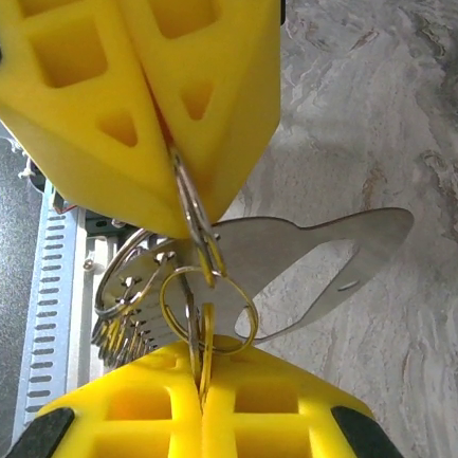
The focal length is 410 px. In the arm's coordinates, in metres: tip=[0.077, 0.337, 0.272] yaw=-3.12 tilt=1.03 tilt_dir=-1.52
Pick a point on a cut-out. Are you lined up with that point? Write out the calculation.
Cut-out: pixel (70, 51)
Going straight down, the gripper lands at: (220, 442)
Offset right in the picture ≈ -0.017 m
Offset up in the picture ≈ 0.034 m
Picture right, in the arm's axes = (cos(yaw), sin(yaw)) = (cos(-3.12), sin(-3.12)) = (-1.000, -0.022)
Picture up, in the arm's axes = (-sin(yaw), cos(yaw)) = (0.022, -1.000)
Move = offset right × picture right + offset up × picture up = -0.017 × (-1.000, -0.022) + 0.034 × (0.022, -1.000) = (0.018, -0.034) m
New position = tip + move = (0.077, 0.337) + (0.018, -0.034) = (0.095, 0.303) m
Distance to move = √(0.018² + (-0.034)²) = 0.038 m
Lined up (within 0.02 m)? 0.038 ≥ 0.02, so no
